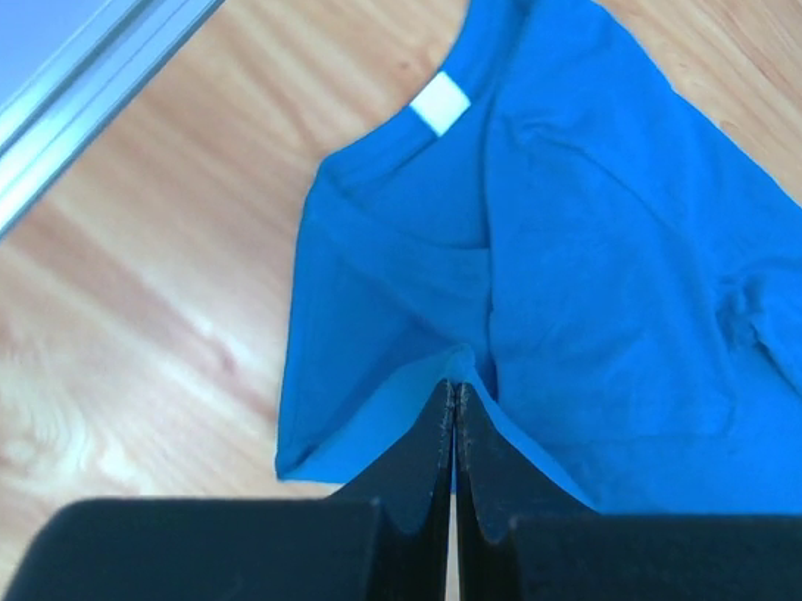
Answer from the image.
### Was the camera aimed too far left to have the blue cloth at (582, 255) centred?
[A] yes
[B] no
[A] yes

### Which side of the blue cloth at (582, 255) would you tap to send it toward the middle of the picture, left or right?
[A] left
[B] right
[B] right

